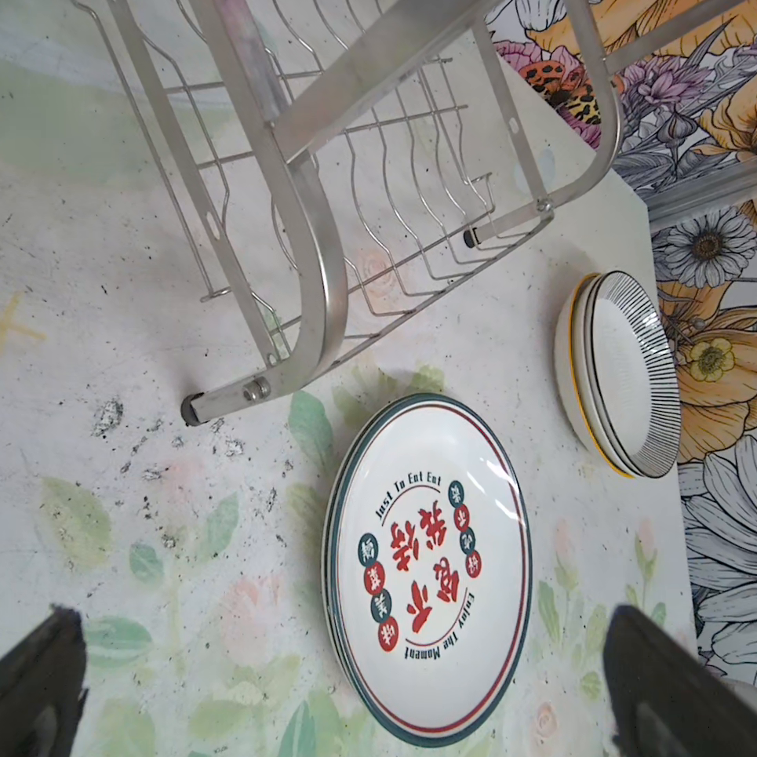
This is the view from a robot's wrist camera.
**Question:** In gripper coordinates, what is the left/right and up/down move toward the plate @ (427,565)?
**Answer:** Move the gripper 5.6 cm to the right and 20.0 cm down.

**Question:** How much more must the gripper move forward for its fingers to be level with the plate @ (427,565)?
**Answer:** Around 19.4 cm to go.

